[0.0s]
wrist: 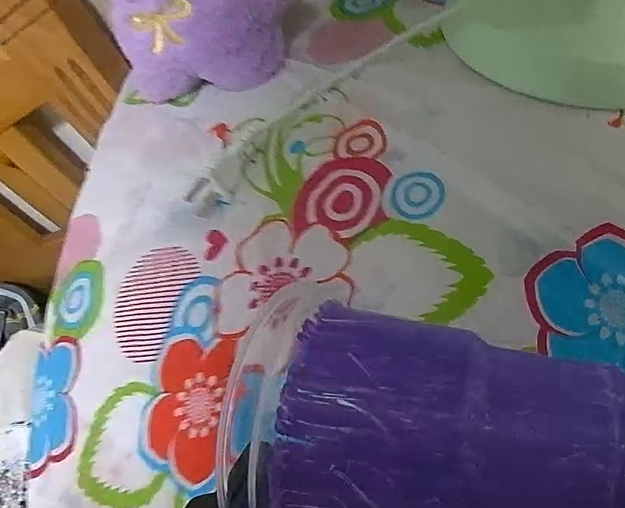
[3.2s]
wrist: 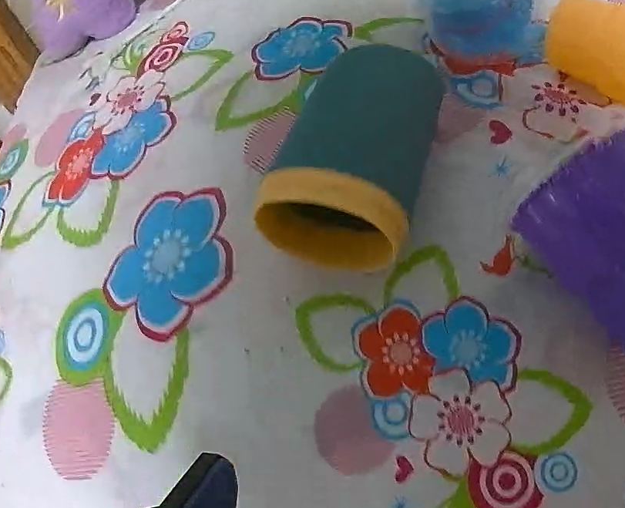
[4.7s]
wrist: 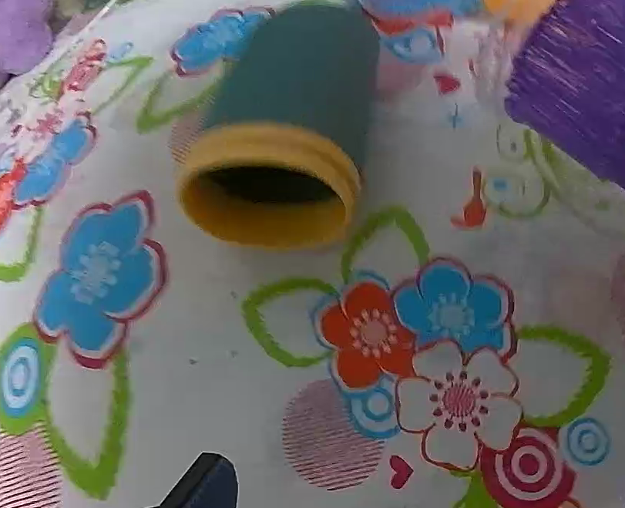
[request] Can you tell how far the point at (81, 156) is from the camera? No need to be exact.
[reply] 28 cm
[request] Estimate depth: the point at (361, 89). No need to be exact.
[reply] 18 cm
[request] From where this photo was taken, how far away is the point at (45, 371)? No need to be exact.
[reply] 20 cm
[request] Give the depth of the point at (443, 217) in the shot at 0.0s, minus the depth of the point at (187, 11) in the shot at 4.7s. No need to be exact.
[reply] -14 cm
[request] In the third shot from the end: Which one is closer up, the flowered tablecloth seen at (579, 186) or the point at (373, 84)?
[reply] the flowered tablecloth seen at (579, 186)
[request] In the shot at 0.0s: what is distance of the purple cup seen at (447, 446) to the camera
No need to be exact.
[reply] 7 cm
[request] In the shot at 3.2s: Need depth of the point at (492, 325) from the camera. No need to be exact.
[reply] 19 cm
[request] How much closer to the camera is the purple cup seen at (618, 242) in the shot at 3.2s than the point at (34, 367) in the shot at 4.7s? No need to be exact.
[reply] 7 cm
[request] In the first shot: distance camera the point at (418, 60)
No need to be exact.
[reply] 27 cm
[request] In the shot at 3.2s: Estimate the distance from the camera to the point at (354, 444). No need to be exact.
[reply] 18 cm
